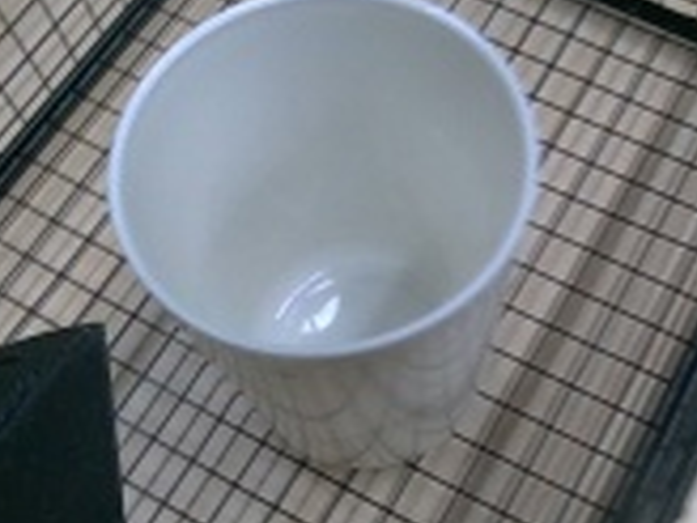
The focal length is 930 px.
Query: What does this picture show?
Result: It shows a blurry view from above of a white, glossy cup on a black wire mesh surface, with a dark object at the lower left edge.
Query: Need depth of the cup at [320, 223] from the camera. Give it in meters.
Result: ~0.25 meters
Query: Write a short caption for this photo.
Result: An empty white cup stands on a dark wire grid.
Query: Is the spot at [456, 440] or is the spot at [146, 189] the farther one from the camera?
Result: the spot at [456, 440]
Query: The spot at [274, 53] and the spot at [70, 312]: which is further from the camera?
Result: the spot at [70, 312]
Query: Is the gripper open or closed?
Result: Can't tell from this view
